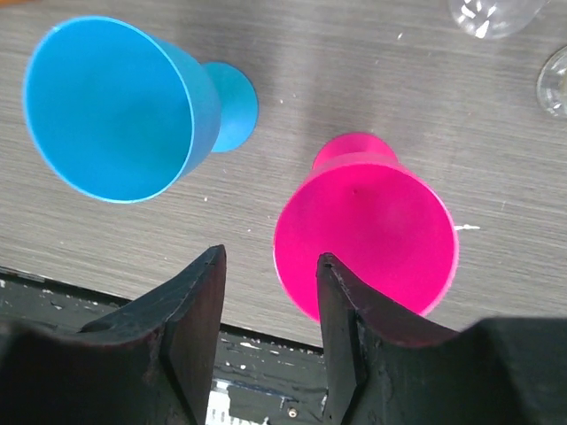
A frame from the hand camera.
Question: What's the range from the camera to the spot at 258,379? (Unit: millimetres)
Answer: About 405 millimetres.

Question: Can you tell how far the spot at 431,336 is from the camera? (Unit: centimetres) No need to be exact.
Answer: About 7 centimetres.

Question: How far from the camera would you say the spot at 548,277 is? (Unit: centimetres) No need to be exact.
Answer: About 33 centimetres.

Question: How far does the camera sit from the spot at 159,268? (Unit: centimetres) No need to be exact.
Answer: About 39 centimetres.

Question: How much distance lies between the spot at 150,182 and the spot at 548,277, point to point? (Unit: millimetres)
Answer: About 334 millimetres.

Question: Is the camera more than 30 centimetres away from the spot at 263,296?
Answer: Yep.

